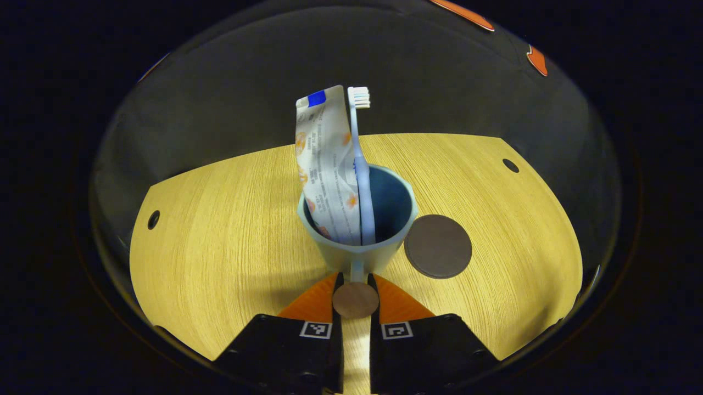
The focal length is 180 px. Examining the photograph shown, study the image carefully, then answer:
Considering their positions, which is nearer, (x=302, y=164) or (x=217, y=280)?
(x=302, y=164)

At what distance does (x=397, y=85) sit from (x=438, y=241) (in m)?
0.29

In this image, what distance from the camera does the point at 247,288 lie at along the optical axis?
184 millimetres

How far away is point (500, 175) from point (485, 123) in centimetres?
15.4

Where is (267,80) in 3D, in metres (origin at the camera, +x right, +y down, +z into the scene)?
(-0.124, -0.206, 0.175)

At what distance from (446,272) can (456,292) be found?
4.0cm

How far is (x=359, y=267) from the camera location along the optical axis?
11.3 cm

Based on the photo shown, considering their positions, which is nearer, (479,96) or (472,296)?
(472,296)

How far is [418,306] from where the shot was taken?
83mm

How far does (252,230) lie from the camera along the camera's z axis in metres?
0.24

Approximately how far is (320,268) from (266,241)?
0.309 feet

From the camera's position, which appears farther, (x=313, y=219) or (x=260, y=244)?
(x=260, y=244)

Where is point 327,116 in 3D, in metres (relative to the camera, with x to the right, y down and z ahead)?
(-0.015, -0.061, 0.096)

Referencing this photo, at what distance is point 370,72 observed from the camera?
0.639 feet

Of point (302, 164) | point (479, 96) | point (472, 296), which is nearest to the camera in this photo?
point (302, 164)

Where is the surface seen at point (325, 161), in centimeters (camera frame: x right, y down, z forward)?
(-1.6, -2.9, 10.4)

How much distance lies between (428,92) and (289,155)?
0.32 metres

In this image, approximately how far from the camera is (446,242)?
22.6cm

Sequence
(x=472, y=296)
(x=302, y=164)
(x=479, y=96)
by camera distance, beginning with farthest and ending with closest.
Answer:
1. (x=479, y=96)
2. (x=472, y=296)
3. (x=302, y=164)

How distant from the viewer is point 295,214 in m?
0.26

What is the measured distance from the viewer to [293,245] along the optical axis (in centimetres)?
23.0

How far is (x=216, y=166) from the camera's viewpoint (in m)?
0.34

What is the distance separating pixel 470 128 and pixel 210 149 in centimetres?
59.8
